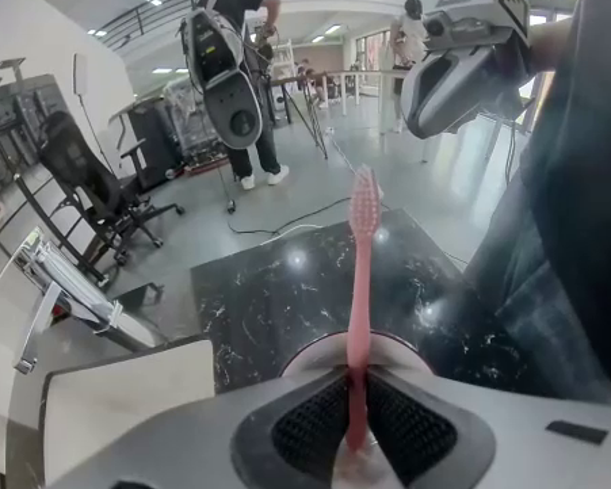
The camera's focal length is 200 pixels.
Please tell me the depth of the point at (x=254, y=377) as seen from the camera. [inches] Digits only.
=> 6.6
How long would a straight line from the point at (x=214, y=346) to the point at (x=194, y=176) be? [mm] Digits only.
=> 2554
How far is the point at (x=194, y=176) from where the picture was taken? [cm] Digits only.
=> 228.4
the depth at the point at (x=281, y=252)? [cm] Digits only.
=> 27.6
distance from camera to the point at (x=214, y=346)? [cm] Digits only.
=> 20.1
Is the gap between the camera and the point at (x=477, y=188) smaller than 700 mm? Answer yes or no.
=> no
